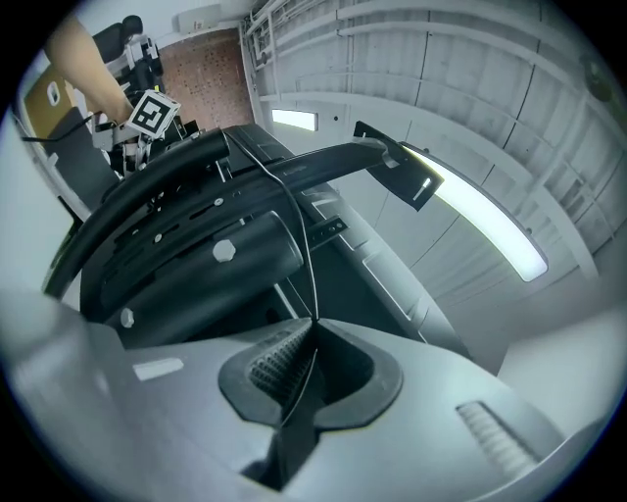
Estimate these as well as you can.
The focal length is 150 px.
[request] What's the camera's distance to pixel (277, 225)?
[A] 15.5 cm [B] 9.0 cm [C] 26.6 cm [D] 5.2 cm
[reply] [B]
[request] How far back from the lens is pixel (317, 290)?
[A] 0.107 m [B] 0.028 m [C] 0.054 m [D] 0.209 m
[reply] [D]
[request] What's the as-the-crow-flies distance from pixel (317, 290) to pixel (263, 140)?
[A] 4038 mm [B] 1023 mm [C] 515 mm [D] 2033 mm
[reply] [C]
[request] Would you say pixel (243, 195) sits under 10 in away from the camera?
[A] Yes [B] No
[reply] [A]
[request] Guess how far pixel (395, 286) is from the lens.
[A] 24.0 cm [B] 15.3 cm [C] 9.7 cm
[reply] [A]
